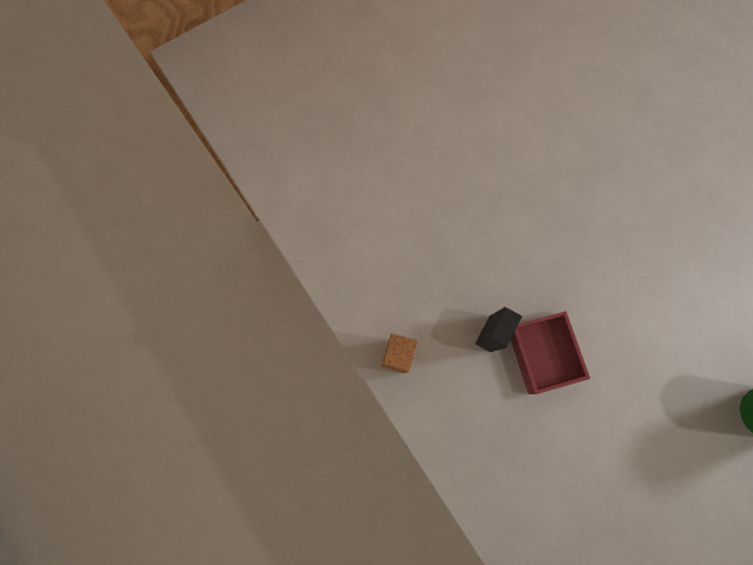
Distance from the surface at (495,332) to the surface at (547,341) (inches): 3.8 inches
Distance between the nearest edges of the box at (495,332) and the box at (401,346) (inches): 2.8 inches
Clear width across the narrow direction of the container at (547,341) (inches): 2.1 inches
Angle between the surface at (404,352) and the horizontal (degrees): 0°
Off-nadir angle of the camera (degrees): 12°
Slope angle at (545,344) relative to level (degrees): 0°
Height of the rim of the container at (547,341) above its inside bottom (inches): 0.8 inches
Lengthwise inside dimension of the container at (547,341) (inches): 2.6 inches
